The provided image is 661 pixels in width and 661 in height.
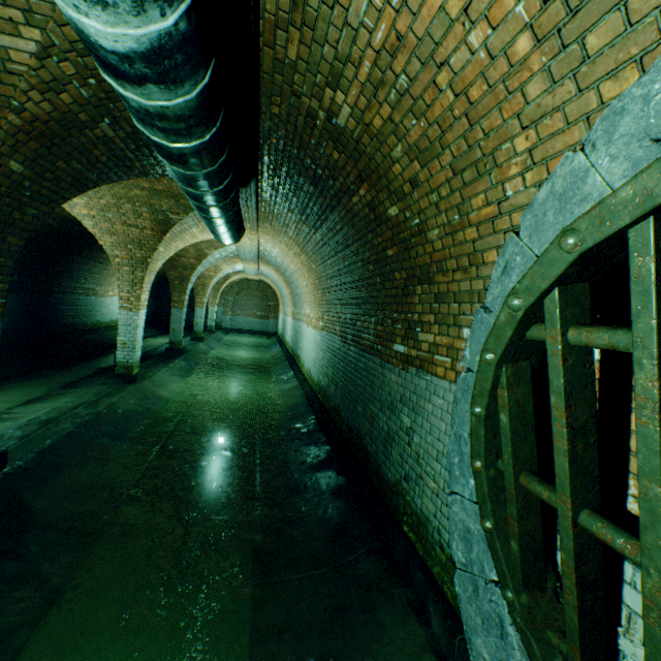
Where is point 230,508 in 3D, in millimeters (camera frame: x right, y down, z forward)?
(-1371, 2451, 4547)

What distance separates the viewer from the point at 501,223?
2096mm

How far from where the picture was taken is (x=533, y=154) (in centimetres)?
172

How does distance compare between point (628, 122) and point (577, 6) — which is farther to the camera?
point (577, 6)

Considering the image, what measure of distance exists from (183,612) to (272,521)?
134 centimetres

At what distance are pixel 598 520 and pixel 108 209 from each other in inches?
350

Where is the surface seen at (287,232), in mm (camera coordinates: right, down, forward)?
(-1020, -2323, 7867)

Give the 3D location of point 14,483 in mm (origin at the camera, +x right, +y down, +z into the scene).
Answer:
(-3726, 1811, 3902)

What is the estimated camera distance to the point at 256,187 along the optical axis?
5453 mm

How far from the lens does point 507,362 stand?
4.94ft

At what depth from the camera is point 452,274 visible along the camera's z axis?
2.72 m

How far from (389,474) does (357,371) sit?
5.99 feet

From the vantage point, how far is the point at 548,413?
1845 mm

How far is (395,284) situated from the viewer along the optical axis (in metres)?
3.89

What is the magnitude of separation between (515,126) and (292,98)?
2.17m

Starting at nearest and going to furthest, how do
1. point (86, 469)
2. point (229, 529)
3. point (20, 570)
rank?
point (20, 570) < point (229, 529) < point (86, 469)

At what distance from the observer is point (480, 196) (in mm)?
2184

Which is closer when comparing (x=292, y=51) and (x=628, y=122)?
(x=628, y=122)

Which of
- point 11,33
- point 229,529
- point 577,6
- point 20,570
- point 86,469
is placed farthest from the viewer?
point 86,469

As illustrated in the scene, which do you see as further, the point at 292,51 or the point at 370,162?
the point at 370,162

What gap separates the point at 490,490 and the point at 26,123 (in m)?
4.70

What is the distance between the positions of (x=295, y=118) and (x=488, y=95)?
2163 millimetres

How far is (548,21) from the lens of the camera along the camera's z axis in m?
1.37
